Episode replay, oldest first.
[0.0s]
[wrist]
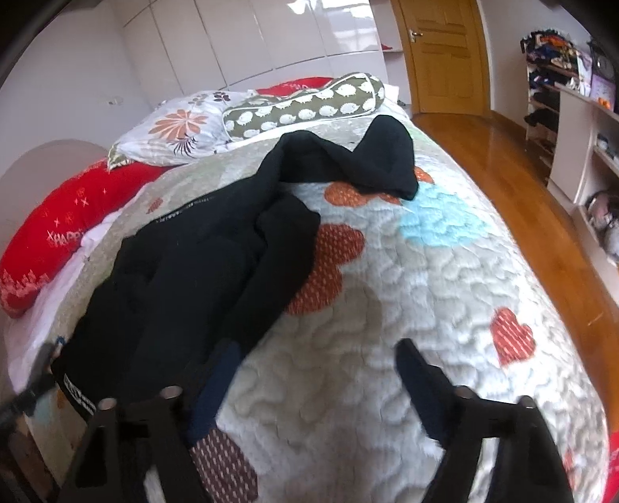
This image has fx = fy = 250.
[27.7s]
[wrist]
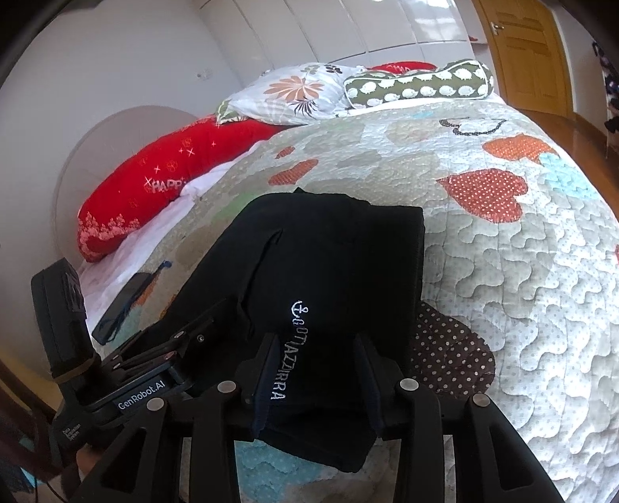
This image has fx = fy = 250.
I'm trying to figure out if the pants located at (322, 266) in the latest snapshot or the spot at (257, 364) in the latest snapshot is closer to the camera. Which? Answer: spot at (257, 364) in the latest snapshot
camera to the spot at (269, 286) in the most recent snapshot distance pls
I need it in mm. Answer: 152
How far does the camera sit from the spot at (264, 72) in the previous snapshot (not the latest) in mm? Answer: 1623
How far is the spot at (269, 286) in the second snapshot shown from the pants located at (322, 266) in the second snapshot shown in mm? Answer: 35
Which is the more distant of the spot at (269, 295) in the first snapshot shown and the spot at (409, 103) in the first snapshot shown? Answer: spot at (409, 103) in the first snapshot shown
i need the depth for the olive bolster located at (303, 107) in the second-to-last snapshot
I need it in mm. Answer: 517
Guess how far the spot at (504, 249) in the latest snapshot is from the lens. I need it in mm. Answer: 137
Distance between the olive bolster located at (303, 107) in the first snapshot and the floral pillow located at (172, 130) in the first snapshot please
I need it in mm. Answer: 398
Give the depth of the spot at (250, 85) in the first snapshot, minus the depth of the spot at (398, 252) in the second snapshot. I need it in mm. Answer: 1564
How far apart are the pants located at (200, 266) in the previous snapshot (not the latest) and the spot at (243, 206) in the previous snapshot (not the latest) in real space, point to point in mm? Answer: 60
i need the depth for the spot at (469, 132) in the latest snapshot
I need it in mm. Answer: 275
